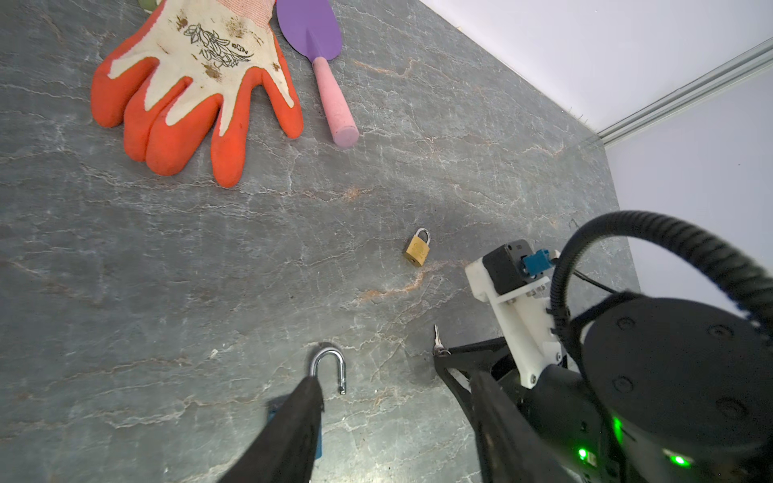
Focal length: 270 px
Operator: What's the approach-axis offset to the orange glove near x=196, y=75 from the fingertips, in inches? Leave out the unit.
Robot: 7.4
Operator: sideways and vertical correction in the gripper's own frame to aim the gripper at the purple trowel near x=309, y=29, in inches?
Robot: 3.5 left, 5.8 up
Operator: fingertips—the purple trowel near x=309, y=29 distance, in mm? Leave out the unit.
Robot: 355
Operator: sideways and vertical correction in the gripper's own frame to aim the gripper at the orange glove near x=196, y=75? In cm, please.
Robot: 15.3 left, 9.9 up
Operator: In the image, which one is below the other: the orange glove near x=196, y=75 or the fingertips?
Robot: the fingertips
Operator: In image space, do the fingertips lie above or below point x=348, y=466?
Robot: above
